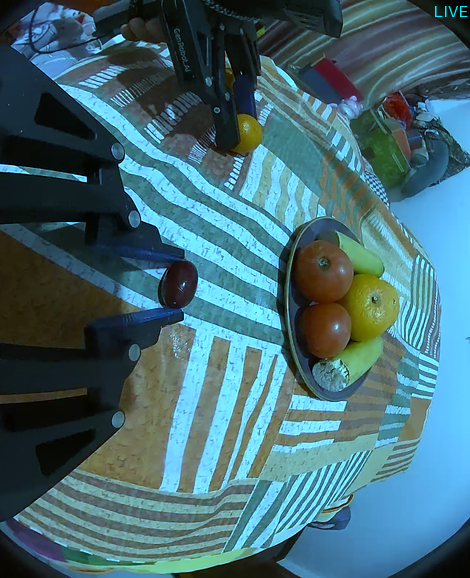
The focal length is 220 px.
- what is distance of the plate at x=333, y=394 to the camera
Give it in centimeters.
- 17.9 centimeters.
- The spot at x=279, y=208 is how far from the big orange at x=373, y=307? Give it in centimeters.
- 12.6 centimeters.
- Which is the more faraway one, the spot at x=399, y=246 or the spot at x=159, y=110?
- The spot at x=399, y=246.
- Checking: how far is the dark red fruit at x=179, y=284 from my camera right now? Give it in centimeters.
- 11.6 centimeters.
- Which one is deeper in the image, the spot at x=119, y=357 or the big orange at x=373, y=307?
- The big orange at x=373, y=307.
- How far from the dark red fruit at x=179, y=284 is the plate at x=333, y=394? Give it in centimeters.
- 17.6 centimeters.
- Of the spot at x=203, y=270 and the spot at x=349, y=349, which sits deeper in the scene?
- The spot at x=349, y=349.
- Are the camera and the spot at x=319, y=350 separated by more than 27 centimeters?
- No.
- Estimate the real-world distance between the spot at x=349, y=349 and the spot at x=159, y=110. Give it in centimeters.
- 25.8 centimeters.
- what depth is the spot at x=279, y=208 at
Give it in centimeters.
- 19.3 centimeters.
